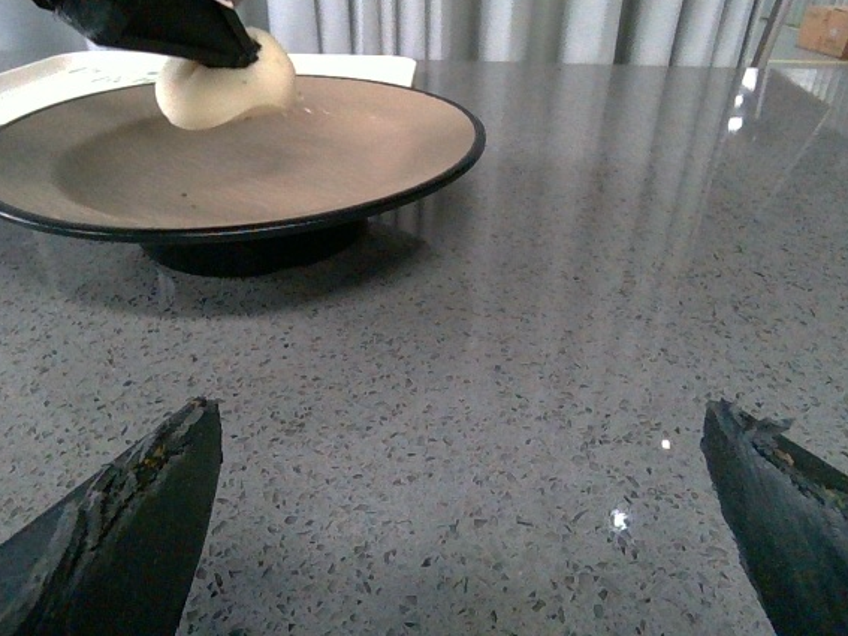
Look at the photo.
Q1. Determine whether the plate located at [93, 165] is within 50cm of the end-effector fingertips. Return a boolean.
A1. true

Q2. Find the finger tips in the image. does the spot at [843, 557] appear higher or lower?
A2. lower

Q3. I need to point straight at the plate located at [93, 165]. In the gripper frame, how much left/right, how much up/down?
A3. left 15.5cm / down 2.2cm

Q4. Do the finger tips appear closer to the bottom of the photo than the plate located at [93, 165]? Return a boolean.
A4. true

